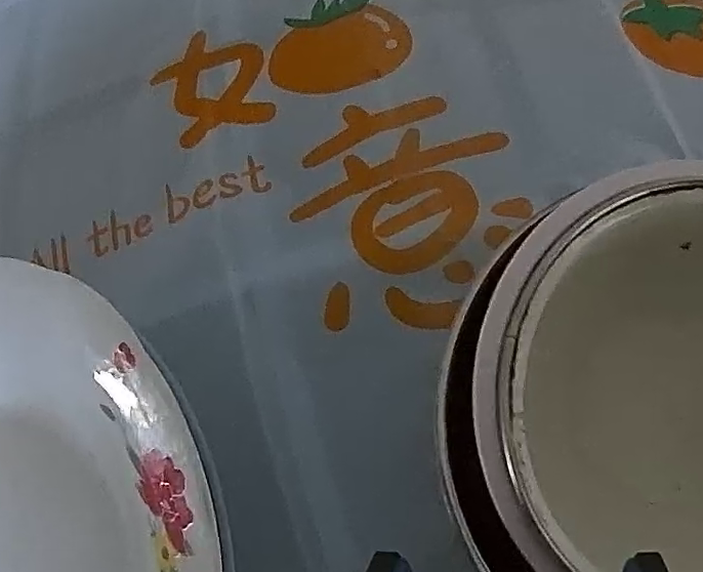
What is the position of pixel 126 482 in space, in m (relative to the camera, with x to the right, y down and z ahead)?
(-0.067, 0.052, 0.169)

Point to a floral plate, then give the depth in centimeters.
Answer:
(2, 490), 18.4 centimeters

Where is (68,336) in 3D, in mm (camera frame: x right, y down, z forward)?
(-85, 11, 173)

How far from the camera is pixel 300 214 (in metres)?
0.219

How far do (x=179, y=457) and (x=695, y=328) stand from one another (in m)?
0.143

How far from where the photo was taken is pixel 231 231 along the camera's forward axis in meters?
0.220

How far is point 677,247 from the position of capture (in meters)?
0.144

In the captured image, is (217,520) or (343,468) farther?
(343,468)

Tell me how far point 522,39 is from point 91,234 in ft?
0.597

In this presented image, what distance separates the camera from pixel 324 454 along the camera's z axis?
0.623ft

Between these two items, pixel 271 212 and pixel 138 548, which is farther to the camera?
pixel 271 212

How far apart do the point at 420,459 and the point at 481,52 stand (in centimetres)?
15.7

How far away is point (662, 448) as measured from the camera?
15.7cm

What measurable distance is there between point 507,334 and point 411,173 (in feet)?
0.347

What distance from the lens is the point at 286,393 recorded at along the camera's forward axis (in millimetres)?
198

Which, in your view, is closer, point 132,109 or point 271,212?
point 271,212

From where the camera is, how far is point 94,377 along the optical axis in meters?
0.172

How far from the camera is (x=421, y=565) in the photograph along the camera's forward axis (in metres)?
0.175
